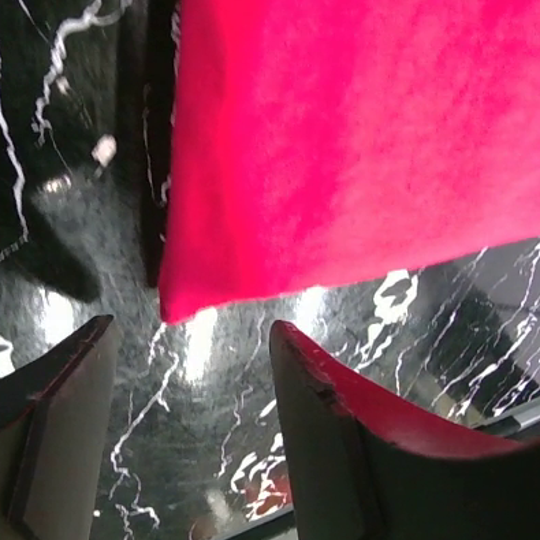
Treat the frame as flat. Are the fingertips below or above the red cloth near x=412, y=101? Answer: below
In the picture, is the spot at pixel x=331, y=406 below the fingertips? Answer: yes
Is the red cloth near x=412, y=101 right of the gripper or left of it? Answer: right
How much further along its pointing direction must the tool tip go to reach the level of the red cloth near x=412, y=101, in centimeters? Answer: 3.9
